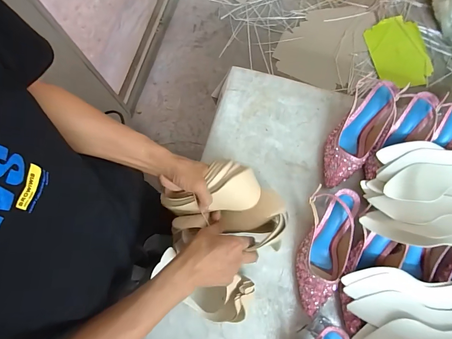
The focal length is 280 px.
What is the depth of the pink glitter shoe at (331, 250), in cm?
51.9
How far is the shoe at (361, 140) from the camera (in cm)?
56.4
